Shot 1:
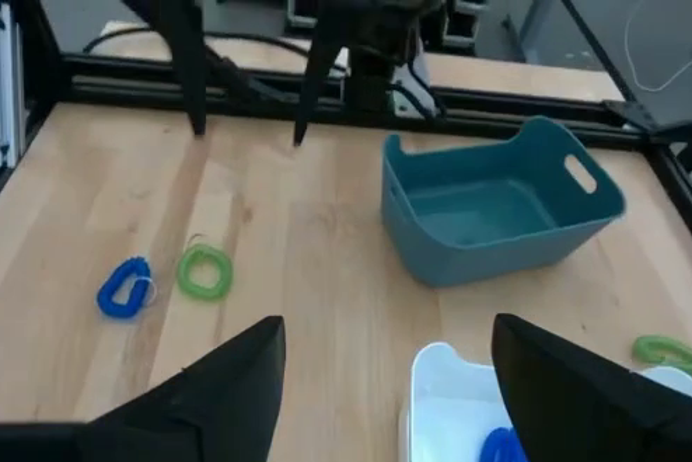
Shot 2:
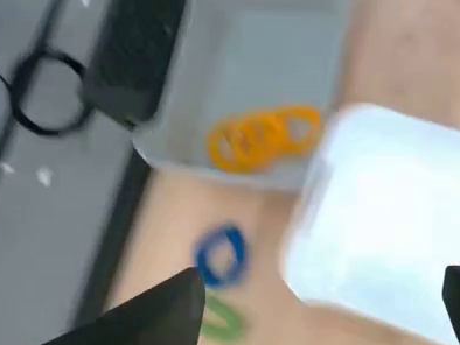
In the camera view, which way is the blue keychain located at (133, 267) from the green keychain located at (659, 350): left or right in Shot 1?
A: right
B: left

B

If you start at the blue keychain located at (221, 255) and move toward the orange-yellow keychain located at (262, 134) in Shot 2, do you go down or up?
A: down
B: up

B

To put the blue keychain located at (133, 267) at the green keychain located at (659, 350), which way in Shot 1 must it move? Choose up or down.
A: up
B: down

B

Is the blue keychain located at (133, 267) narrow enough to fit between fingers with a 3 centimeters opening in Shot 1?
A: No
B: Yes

A

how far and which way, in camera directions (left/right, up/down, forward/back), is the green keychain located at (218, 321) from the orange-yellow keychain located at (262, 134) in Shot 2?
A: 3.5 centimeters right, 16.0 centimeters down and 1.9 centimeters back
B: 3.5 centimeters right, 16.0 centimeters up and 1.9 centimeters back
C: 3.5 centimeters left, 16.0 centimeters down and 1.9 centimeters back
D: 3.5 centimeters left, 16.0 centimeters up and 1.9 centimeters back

C

